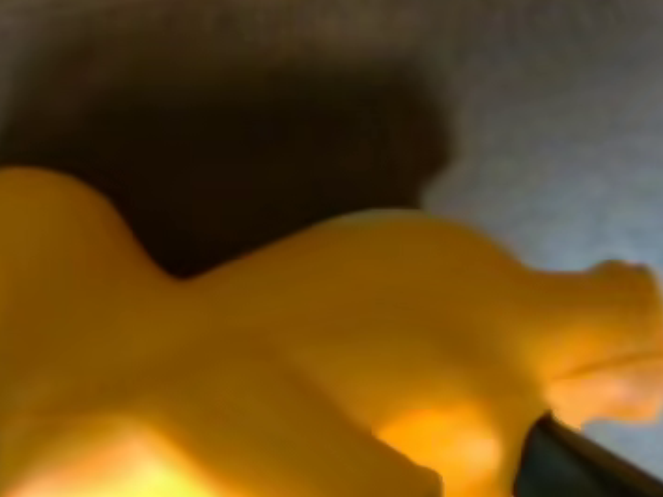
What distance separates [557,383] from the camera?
0.326 feet

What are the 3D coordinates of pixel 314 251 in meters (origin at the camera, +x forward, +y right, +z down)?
(0.100, -0.003, 0.000)

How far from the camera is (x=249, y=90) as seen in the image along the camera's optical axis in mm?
125

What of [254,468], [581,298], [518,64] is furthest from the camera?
[518,64]

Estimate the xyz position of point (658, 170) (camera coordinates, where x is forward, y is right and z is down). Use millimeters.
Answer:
(143, 71, -17)

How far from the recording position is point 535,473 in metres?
0.094

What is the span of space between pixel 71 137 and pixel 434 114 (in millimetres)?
78

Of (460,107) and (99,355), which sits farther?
(460,107)

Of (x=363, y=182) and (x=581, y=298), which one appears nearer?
(x=581, y=298)

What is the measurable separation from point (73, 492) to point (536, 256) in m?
0.112

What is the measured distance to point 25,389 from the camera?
85mm

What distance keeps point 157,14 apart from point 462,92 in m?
0.064

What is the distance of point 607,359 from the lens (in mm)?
103

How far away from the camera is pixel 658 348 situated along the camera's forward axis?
0.352 ft

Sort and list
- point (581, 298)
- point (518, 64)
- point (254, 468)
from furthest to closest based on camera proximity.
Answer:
point (518, 64)
point (581, 298)
point (254, 468)

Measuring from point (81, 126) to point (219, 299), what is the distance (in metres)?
0.058

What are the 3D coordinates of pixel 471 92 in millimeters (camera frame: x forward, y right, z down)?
(130, 29, -33)

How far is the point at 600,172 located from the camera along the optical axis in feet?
0.463

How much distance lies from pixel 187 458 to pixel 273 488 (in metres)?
0.013

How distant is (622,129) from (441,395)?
0.268ft

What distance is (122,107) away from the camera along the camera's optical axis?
0.123 metres

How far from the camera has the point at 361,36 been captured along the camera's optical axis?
4.85 inches

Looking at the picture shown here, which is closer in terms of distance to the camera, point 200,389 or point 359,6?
point 200,389
